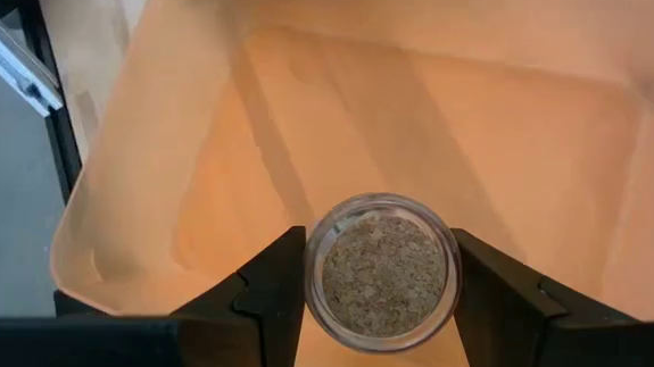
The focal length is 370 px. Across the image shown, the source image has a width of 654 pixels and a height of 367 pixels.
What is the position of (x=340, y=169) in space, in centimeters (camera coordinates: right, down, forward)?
(0.8, -0.8, 21.4)

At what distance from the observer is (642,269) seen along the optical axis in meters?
0.165

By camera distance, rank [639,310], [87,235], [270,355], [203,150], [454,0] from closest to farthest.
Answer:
[270,355]
[639,310]
[87,235]
[454,0]
[203,150]

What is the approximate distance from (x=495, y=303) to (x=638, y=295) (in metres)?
0.145

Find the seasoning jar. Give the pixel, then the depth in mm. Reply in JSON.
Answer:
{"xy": [383, 272], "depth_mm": 87}

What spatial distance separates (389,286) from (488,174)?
5.07 inches

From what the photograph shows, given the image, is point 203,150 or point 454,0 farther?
point 203,150

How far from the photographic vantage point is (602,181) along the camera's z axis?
0.575 feet

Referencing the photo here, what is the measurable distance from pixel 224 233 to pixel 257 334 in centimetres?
17.4

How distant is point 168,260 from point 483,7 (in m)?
0.241

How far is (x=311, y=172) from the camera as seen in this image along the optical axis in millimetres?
219

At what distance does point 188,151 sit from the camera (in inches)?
9.27

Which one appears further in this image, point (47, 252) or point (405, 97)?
point (47, 252)

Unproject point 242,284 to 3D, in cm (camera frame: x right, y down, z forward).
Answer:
(-1.6, 1.9, 7.1)

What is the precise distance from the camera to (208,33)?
0.227 meters

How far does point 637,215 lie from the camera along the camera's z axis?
6.65 inches

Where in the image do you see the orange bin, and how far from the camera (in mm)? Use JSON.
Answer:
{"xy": [353, 110], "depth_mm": 217}

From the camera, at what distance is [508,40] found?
199 millimetres

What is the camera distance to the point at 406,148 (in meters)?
0.205
